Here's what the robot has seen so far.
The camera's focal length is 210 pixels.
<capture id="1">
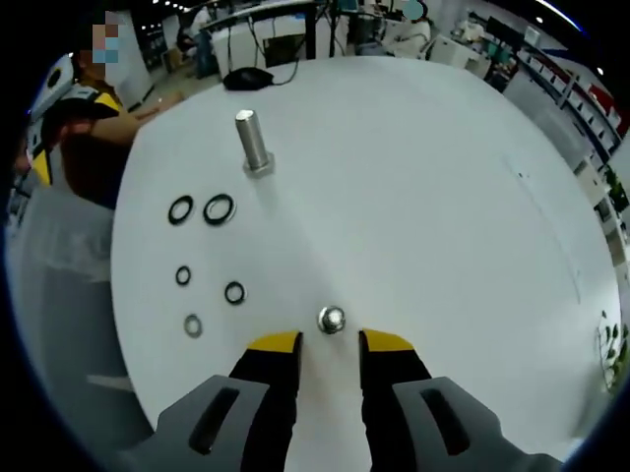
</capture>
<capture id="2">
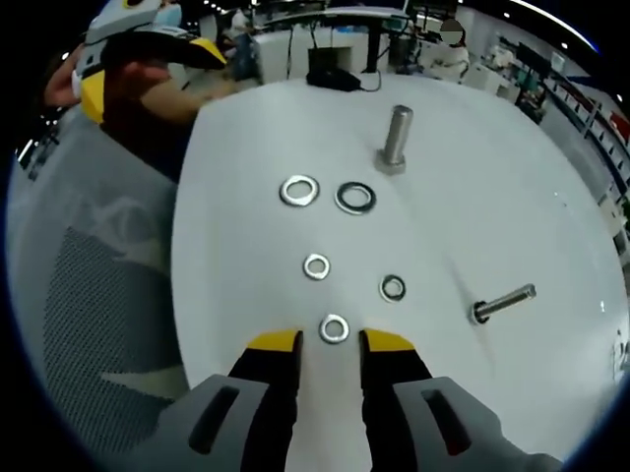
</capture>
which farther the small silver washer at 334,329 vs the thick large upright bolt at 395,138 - the thick large upright bolt
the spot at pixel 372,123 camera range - 10 inches
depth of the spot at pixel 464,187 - 7 inches
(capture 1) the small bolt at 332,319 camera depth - 5 inches
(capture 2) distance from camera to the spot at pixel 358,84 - 12 inches
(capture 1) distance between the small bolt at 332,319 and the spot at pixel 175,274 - 6 inches
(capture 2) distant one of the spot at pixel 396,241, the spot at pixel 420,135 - the spot at pixel 420,135
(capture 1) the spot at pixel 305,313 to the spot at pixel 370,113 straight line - 10 inches
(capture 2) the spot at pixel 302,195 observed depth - 7 inches
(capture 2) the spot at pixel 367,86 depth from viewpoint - 13 inches
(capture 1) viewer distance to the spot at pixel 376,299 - 6 inches
